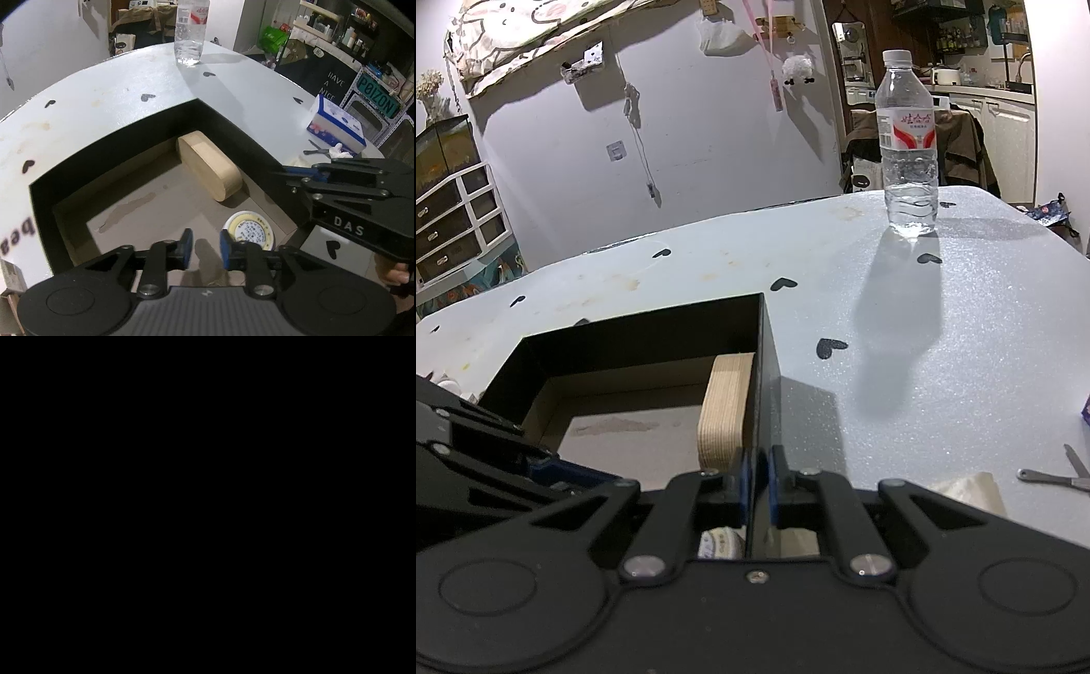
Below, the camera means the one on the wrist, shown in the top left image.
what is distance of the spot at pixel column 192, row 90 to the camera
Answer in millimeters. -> 325 mm
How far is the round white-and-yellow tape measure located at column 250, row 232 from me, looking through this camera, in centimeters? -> 17.9 cm
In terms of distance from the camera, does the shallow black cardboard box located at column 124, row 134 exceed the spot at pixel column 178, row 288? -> yes
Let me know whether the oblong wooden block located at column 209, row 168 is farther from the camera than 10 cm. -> yes
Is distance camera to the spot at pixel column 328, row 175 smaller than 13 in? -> yes
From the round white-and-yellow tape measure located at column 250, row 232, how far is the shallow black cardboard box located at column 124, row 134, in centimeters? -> 15.2 cm
